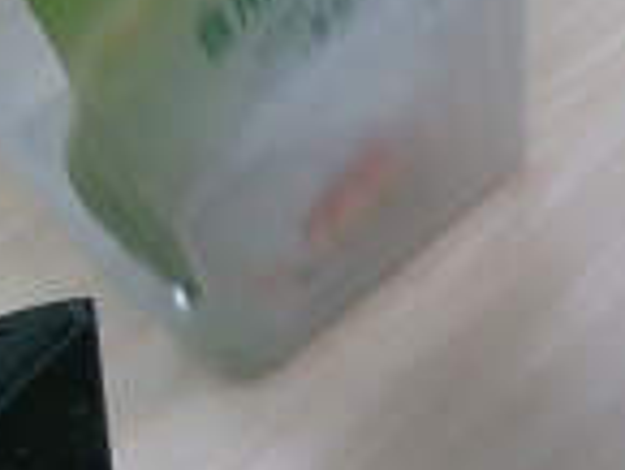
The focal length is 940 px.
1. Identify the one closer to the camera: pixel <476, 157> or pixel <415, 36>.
pixel <415, 36>
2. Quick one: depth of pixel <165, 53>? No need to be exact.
19 centimeters
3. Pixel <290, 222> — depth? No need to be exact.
25 centimeters
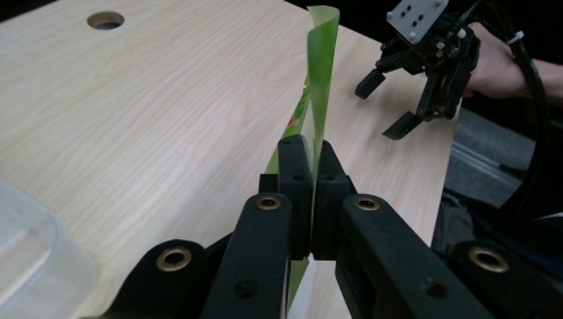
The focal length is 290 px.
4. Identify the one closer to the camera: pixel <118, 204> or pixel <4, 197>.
pixel <4, 197>
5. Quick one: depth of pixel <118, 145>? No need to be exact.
31 centimeters
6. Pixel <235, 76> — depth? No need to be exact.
40 centimeters
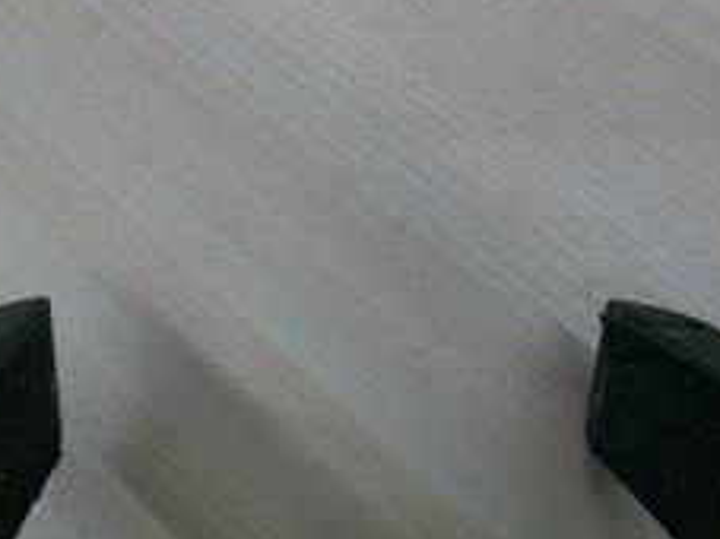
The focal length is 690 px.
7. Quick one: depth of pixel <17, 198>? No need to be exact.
12 centimeters
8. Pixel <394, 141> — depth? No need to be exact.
12 centimeters
